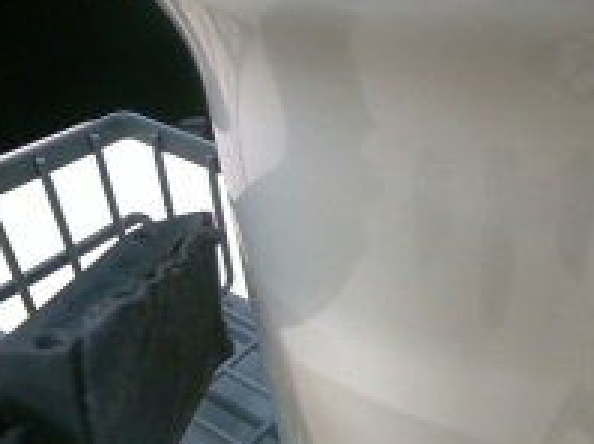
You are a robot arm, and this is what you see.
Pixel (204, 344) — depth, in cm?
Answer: Around 9.6 centimetres.
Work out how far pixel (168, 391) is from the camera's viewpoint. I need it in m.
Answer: Around 0.087 metres.
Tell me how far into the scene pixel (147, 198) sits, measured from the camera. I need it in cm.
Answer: Around 41.7 centimetres.
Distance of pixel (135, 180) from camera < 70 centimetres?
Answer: Yes.
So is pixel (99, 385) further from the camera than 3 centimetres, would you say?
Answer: Yes.
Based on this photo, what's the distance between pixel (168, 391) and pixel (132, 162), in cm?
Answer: Around 38.6 centimetres.
